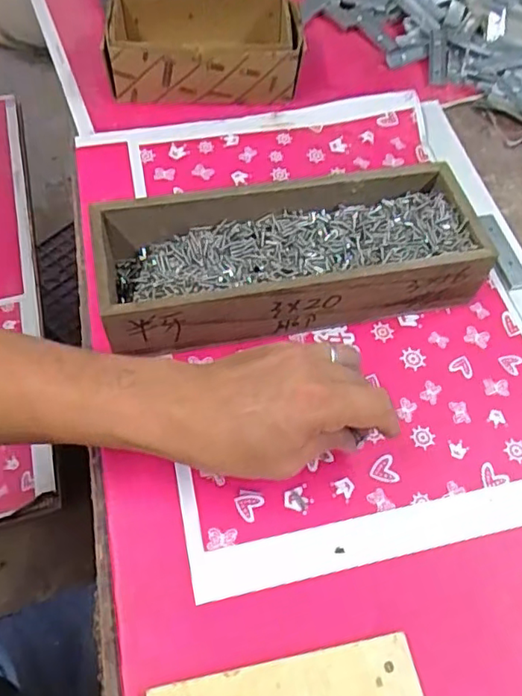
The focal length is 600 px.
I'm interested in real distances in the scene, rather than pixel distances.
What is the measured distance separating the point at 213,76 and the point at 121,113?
0.369 feet

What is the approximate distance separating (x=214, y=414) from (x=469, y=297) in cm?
25.8

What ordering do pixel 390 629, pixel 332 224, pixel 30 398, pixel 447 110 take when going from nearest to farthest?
pixel 30 398
pixel 390 629
pixel 332 224
pixel 447 110

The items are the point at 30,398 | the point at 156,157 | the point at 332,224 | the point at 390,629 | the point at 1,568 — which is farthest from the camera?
the point at 1,568

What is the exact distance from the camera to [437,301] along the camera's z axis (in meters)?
0.459

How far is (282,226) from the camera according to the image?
1.524 feet

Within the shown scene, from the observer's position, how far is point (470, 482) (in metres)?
0.400

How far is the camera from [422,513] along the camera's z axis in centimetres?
38.7

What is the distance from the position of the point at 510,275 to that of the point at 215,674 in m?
0.371

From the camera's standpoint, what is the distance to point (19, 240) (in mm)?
905

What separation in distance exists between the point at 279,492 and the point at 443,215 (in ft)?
0.784

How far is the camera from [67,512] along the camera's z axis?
3.505 feet

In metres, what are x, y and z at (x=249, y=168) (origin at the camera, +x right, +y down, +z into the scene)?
(-0.011, -0.166, 0.549)

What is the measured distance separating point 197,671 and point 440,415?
22.6cm

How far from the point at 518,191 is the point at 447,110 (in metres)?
0.124

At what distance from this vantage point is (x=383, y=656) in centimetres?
33.8

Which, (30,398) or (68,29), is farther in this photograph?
(68,29)

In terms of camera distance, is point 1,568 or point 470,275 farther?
point 1,568

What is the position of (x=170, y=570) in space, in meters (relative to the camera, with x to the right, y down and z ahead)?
(-0.055, 0.134, 0.366)

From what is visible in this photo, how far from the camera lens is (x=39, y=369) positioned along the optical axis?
0.319 metres

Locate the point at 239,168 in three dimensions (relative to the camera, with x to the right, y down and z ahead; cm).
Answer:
(-2.0, -16.7, 54.9)

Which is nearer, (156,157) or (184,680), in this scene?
(184,680)

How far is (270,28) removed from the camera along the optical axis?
24.35 inches
